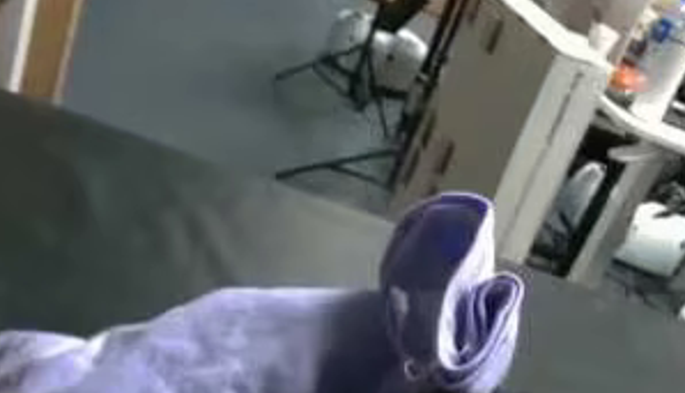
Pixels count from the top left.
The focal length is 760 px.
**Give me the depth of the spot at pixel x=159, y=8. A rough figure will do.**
Looking through the camera, the spot at pixel x=159, y=8 is about 13 ft away.

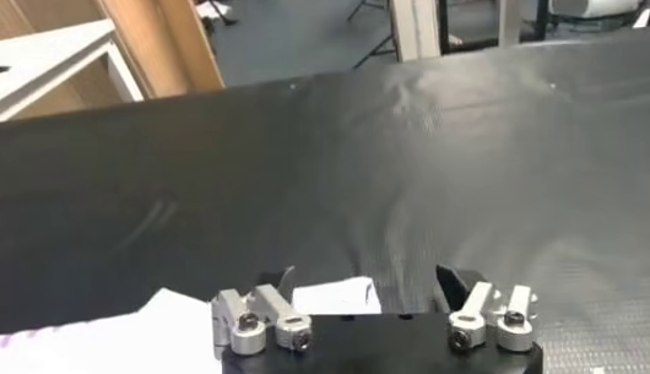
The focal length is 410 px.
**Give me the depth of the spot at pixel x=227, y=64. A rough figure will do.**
Looking through the camera, the spot at pixel x=227, y=64 is about 10 ft away.

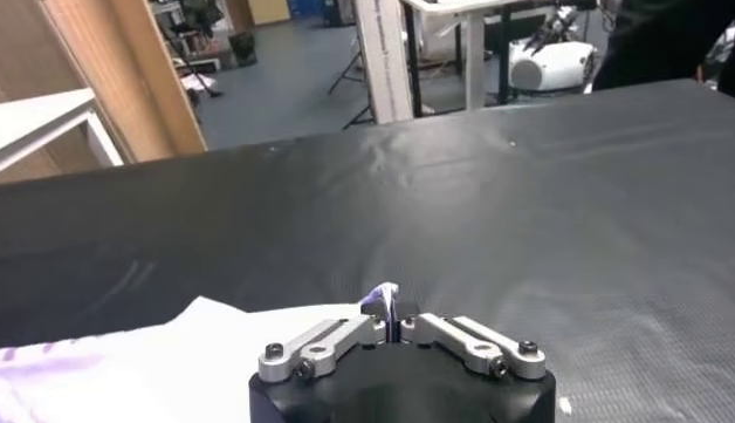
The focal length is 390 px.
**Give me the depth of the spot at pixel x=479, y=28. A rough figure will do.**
Looking through the camera, the spot at pixel x=479, y=28 is about 4 ft away.

